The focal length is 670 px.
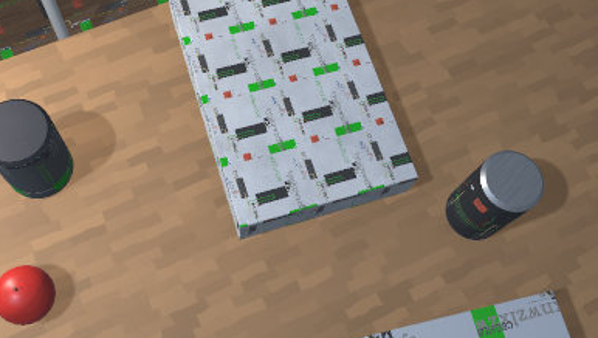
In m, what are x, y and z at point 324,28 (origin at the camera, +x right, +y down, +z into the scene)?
(0.030, -0.167, 0.804)

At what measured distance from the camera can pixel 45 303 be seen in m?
0.672

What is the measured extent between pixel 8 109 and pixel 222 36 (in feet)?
0.829

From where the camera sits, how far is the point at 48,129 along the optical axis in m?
0.665

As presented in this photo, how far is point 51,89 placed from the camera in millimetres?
797

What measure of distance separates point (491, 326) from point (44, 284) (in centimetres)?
45.2

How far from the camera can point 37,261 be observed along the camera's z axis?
2.381 ft

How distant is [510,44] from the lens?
2.908ft

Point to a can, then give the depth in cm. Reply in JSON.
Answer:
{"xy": [25, 148], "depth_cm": 65.4}

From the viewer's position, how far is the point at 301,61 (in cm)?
78.5

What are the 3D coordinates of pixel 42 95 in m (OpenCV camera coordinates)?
(-0.306, -0.088, 0.793)

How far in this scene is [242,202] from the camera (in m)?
0.719

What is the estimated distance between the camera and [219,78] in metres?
0.767

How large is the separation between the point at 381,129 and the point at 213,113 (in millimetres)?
191
